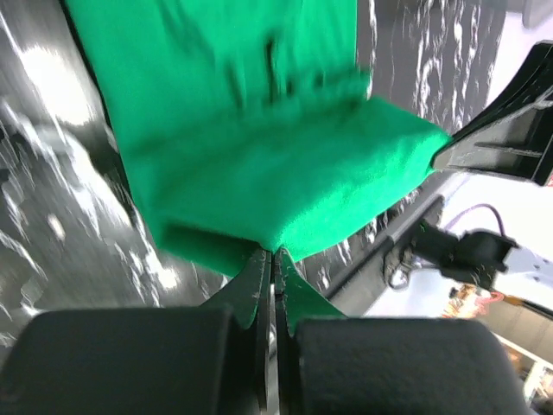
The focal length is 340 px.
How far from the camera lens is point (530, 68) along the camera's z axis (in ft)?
0.851

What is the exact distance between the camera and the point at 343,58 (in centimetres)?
30.4

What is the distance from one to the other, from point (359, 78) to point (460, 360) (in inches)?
13.00

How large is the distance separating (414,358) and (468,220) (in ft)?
3.008

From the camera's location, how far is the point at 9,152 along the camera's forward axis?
163mm

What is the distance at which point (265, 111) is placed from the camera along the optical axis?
10.34 inches

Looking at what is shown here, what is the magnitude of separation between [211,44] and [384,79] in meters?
0.225

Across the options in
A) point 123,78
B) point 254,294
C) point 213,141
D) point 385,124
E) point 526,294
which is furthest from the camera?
point 526,294

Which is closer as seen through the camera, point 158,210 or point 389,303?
point 158,210

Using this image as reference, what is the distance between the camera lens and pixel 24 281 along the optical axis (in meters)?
0.189

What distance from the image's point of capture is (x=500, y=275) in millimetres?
486

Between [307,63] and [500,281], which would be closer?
[307,63]

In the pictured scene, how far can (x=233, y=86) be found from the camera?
0.238 m

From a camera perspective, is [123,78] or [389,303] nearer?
[123,78]

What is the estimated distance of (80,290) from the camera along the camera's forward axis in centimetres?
21.4

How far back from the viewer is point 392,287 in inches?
24.39

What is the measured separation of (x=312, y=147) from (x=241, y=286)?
0.536 feet

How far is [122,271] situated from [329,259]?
0.264m

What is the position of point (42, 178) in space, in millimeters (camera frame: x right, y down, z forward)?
(-125, -17, 178)

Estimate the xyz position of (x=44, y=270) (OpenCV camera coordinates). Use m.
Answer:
(-0.136, 0.035, 0.194)

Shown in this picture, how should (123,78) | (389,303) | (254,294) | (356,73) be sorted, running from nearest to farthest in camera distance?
(254,294)
(123,78)
(356,73)
(389,303)

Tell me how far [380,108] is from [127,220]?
0.228 meters

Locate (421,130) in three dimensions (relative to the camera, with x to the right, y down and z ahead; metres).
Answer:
(0.112, -0.063, 0.262)
